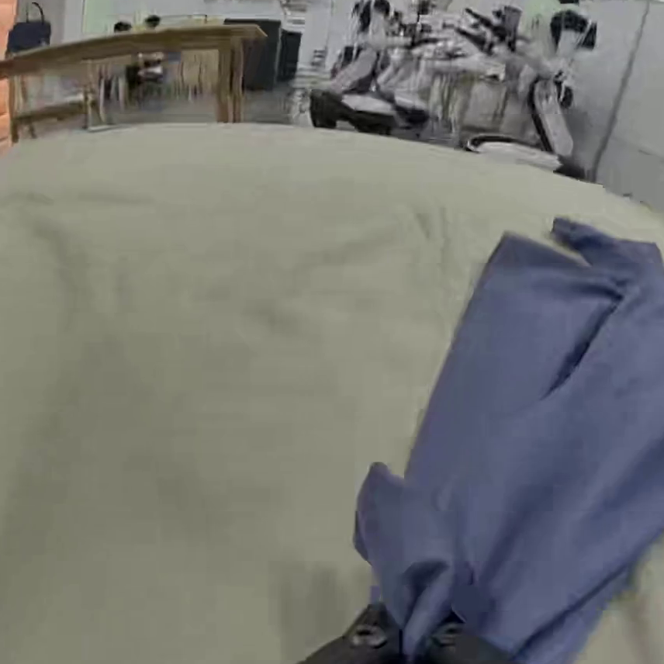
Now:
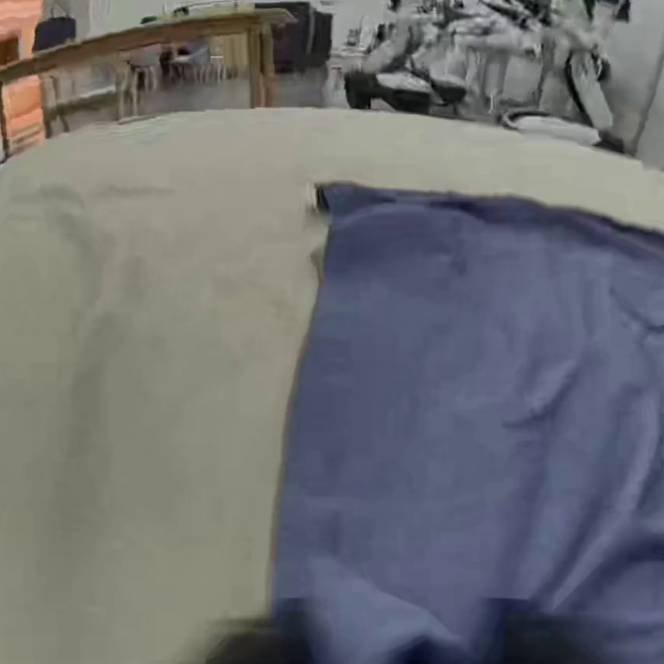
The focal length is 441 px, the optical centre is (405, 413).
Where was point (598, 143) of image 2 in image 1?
[559, 169]
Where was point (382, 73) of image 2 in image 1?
[347, 94]
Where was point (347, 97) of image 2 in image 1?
[312, 117]
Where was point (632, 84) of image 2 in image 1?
[593, 112]
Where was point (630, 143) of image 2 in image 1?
[589, 170]
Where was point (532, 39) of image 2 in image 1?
[497, 64]
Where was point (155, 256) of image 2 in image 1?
[132, 265]
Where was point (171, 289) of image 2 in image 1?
[150, 298]
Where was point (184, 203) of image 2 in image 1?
[159, 214]
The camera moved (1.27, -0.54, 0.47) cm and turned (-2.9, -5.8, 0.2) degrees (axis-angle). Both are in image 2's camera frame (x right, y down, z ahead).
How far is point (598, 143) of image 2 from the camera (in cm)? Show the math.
In image 1: (559, 169)
Lens distortion: too large to triangulate
Depth ≈ 201.1 cm
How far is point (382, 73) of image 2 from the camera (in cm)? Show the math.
In image 1: (347, 94)
Lens distortion: too large to triangulate
Depth ≈ 283.3 cm
